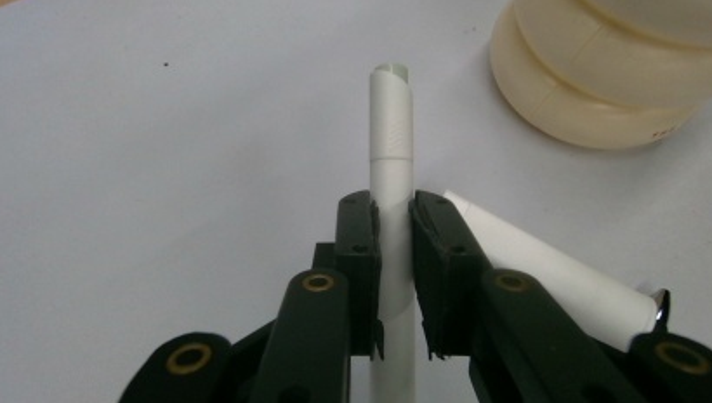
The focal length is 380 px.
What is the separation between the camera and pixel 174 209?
17.4cm

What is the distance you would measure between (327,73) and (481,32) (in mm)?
95

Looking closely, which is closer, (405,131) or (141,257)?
(405,131)

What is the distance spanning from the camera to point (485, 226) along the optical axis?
15.2cm

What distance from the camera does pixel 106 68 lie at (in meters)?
0.20

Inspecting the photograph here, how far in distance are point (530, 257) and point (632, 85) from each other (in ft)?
0.25

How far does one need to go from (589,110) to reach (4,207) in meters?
0.27

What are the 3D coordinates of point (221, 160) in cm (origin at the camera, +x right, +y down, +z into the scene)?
(-6.6, -2.0, 18.4)

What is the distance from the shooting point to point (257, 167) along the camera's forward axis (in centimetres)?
18.3

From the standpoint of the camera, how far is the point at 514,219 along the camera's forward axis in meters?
0.18

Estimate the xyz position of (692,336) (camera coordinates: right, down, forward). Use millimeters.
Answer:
(141, 56, 157)

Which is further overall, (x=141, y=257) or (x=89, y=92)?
(x=89, y=92)

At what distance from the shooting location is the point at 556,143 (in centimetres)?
19.2

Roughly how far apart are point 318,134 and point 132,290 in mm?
110

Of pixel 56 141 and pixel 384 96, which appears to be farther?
pixel 56 141

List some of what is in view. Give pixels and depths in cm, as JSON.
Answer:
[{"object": "white pen", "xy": [389, 131], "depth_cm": 9.9}]

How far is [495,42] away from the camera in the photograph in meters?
0.19

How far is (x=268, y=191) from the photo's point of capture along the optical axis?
0.18 meters
